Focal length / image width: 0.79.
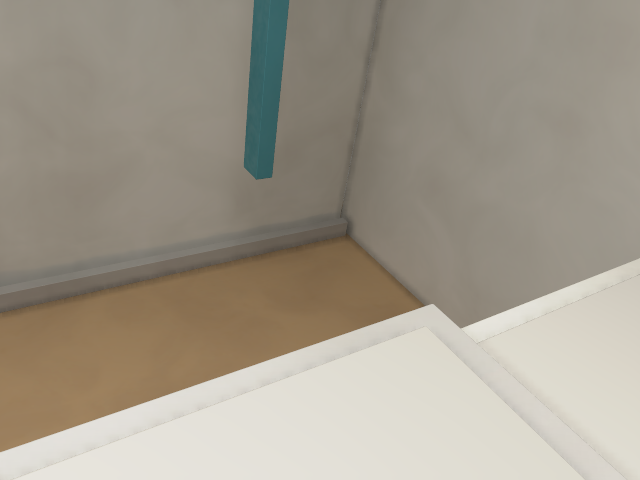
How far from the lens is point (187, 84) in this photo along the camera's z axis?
79.40 inches

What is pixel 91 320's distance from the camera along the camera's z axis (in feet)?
6.69

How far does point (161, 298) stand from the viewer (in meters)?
2.20

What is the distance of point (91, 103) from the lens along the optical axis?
1.86 m

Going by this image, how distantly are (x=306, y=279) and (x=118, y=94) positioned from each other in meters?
1.15

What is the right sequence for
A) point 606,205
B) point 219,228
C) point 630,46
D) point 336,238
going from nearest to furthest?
point 630,46
point 606,205
point 219,228
point 336,238

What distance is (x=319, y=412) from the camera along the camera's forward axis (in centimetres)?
34.4

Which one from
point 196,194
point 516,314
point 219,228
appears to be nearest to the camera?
point 516,314

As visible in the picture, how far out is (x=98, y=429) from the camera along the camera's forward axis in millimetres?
323

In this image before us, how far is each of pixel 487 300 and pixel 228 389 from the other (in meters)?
1.88

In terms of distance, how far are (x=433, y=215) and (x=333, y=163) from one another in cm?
65.5

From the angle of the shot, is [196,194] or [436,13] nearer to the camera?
[436,13]

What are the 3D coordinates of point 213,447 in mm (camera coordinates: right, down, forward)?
(-65, 127, 311)

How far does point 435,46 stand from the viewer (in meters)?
2.06

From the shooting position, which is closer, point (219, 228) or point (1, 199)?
point (1, 199)

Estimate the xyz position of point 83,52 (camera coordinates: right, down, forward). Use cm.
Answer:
(-82.2, -65.2, 176.3)

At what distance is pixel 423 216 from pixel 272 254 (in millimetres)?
791

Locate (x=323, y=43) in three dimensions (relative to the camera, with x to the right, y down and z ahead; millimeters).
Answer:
(15, -868, 2242)

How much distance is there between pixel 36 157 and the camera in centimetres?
186.4

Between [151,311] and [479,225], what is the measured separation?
1399 millimetres

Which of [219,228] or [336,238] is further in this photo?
[336,238]

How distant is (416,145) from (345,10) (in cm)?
66.4

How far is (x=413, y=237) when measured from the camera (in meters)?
2.39
